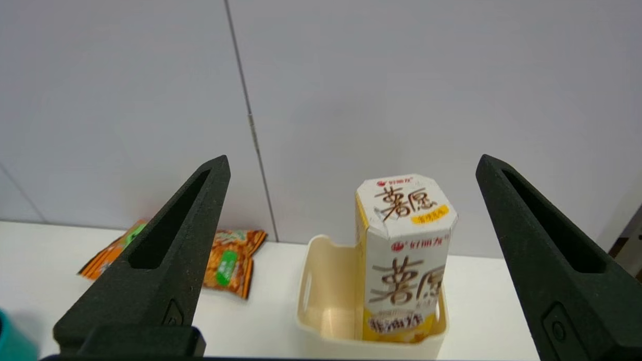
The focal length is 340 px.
the snack carton vs pixel (25, 43) closest: The snack carton
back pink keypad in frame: No
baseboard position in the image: Not in view
pixel (79, 191) distance to camera: 50.8 centimeters
